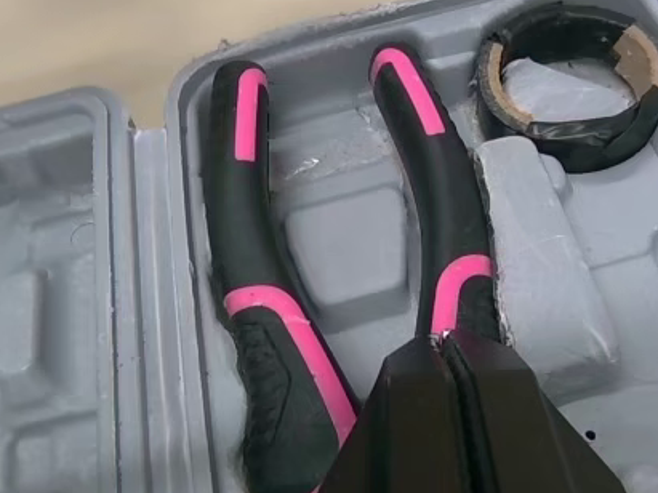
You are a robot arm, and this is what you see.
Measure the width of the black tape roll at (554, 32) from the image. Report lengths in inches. 1.7 in
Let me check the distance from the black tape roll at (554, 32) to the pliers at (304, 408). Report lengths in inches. 4.3 in
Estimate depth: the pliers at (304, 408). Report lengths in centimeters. 10.9 cm
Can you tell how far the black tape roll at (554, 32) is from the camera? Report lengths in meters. 0.151 m
